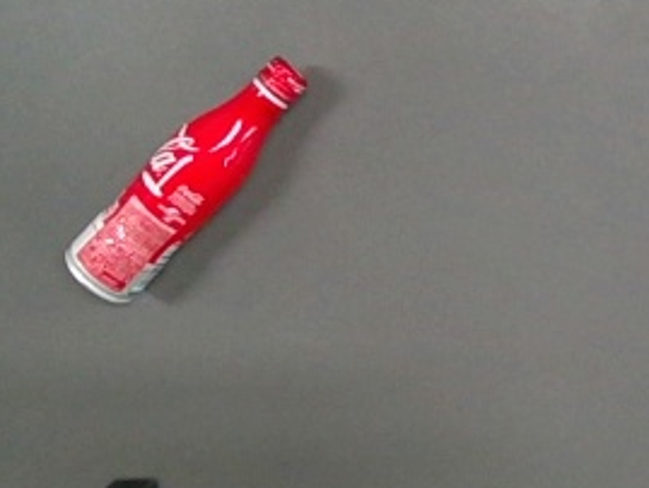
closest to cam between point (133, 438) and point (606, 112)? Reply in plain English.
Comparing point (133, 438) and point (606, 112), the smaller distance from the camera belongs to point (606, 112).

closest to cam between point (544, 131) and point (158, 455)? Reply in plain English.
Comparing point (544, 131) and point (158, 455), the smaller distance from the camera belongs to point (544, 131).

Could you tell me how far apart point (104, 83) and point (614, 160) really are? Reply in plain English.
The distance separating point (104, 83) and point (614, 160) is roughly 12 in.

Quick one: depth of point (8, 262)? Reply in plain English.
The camera sees point (8, 262) at a depth of 25 in.

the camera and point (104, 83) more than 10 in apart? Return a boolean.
true

